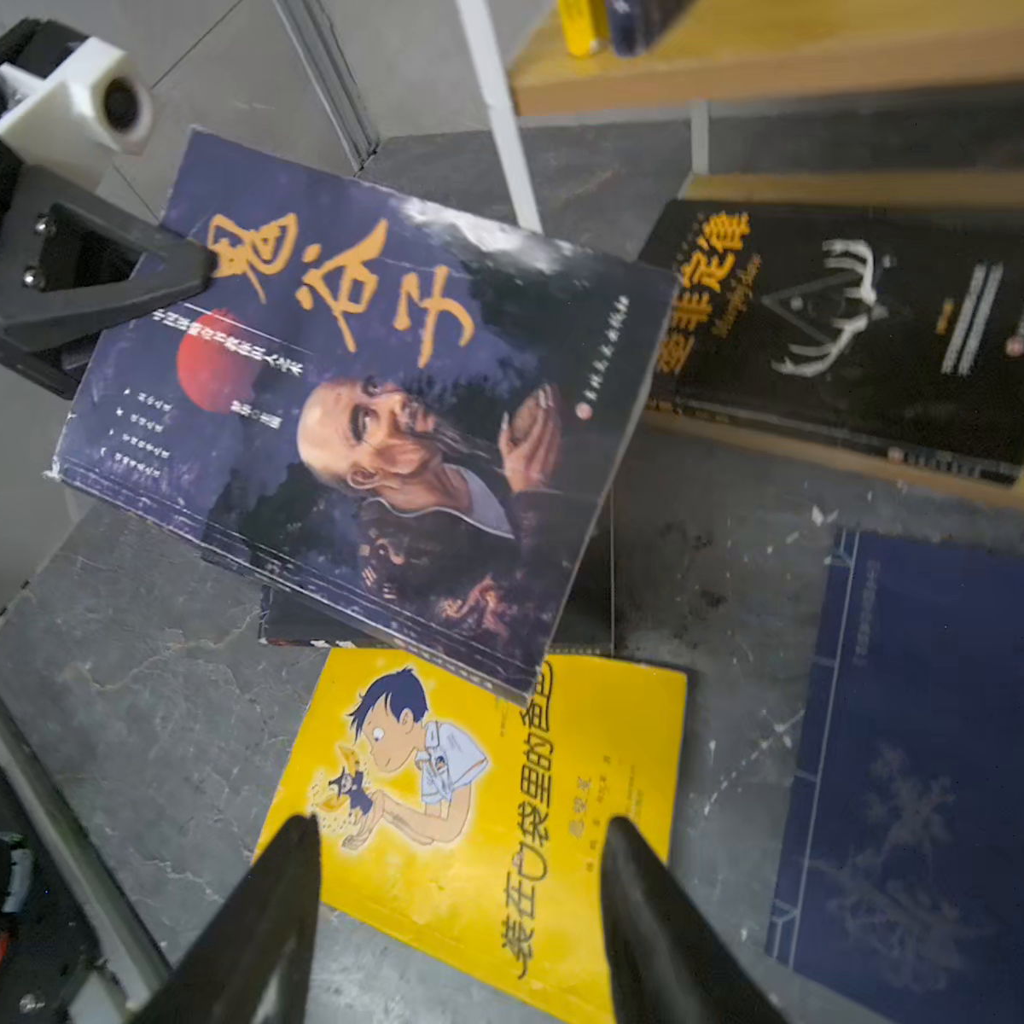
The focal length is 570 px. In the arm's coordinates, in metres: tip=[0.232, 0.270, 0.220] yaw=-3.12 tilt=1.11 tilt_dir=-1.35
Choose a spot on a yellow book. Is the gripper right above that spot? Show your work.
Yellow book: at (499, 799)
Spot straight below the gripper: (622, 898)
Error right in the image ≈ -0.051 m
Error up in the image ≈ 0.040 m
Image right, in the arm's axes = (cos(yaw), sin(yaw)) = (cos(-3.12), sin(-3.12)) = (-1.000, -0.022)
Image up, in the arm's axes = (-sin(yaw), cos(yaw)) = (0.022, -1.000)
Move = error right · image right + error up · image up = -0.051 · (-1.000, -0.022) + 0.040 · (0.022, -1.000) = (0.052, -0.039) m
Target = tip + move = (0.232, 0.270) + (0.052, -0.039) = (0.284, 0.231) m
Distance to move = √(0.052² + (-0.039)²) = 0.065 m
Lined up (within 0.02 m)? 0.065 ≥ 0.02, so no
